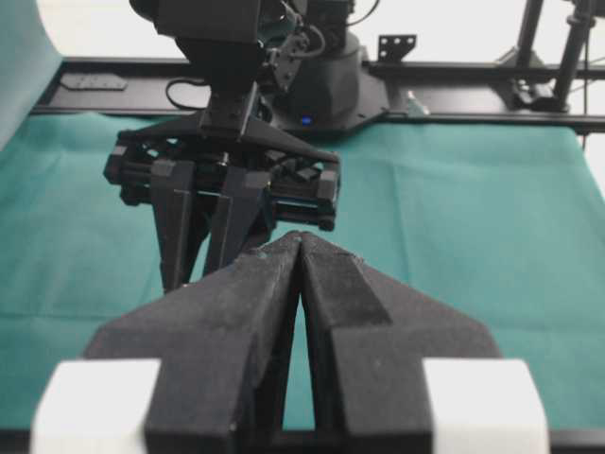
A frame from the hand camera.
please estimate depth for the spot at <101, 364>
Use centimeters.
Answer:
about 5.5 cm
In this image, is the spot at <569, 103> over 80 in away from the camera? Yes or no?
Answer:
no
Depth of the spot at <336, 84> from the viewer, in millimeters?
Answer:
about 714 mm
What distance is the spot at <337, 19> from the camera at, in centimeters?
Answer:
about 68.2 cm
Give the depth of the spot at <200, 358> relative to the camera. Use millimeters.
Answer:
about 56 mm
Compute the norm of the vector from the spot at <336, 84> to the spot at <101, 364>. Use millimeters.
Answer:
about 686 mm
